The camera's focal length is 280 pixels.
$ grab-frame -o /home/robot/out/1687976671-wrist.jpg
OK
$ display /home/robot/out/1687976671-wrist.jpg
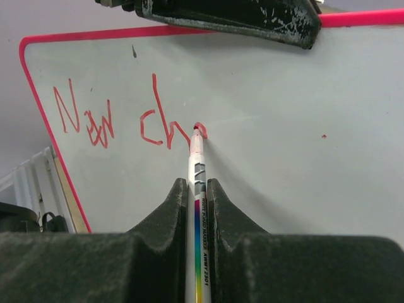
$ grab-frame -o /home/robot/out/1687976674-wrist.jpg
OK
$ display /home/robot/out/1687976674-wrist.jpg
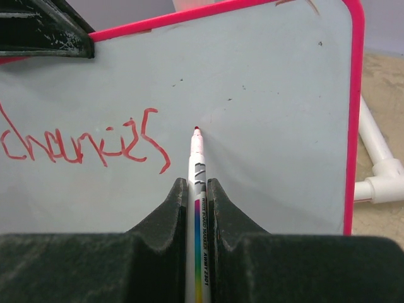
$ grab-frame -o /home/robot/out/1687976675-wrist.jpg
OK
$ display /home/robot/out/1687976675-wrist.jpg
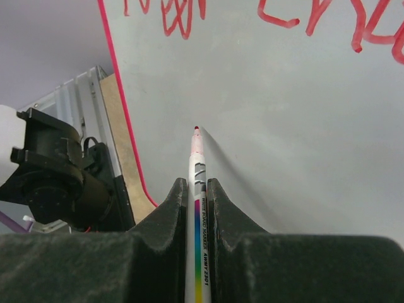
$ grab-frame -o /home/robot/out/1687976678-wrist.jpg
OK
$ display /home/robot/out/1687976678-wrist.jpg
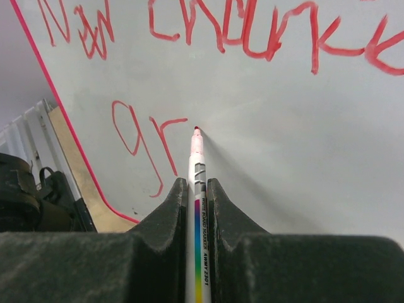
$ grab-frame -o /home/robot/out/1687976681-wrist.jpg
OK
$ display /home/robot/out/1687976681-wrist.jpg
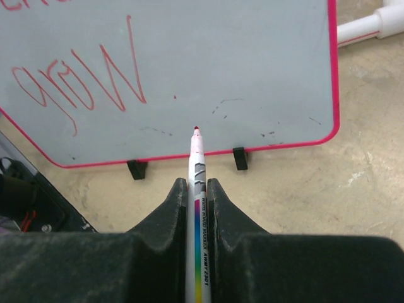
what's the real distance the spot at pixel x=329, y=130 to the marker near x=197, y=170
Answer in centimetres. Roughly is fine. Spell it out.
Nineteen centimetres
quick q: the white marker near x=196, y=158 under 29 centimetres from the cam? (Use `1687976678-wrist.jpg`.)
Yes
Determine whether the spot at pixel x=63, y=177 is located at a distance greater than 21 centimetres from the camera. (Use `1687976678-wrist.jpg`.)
Yes
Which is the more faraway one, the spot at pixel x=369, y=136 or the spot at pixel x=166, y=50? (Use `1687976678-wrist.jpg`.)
The spot at pixel x=166, y=50
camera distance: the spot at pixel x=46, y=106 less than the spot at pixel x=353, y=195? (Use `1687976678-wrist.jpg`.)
No
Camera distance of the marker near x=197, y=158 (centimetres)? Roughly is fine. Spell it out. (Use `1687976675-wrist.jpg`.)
Sixteen centimetres
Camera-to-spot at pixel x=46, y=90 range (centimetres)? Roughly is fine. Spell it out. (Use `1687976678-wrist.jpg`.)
Fifty-four centimetres
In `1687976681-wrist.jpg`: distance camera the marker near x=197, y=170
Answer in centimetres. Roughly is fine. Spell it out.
Fifteen centimetres
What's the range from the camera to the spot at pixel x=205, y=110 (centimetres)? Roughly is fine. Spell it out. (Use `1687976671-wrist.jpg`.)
Eighteen centimetres
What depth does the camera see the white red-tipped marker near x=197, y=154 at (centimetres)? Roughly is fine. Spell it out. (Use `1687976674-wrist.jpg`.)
Sixteen centimetres
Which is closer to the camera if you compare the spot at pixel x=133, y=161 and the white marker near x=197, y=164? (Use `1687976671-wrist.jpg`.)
The white marker near x=197, y=164
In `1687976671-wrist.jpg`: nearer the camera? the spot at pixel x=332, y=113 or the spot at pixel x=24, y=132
The spot at pixel x=332, y=113
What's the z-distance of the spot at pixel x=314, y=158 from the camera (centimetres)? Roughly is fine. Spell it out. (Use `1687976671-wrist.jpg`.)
Sixteen centimetres
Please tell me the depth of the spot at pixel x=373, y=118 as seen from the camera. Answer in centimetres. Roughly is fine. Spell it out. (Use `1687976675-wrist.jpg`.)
Twelve centimetres
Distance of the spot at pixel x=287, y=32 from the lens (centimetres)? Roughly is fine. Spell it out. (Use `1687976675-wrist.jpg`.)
Thirteen centimetres
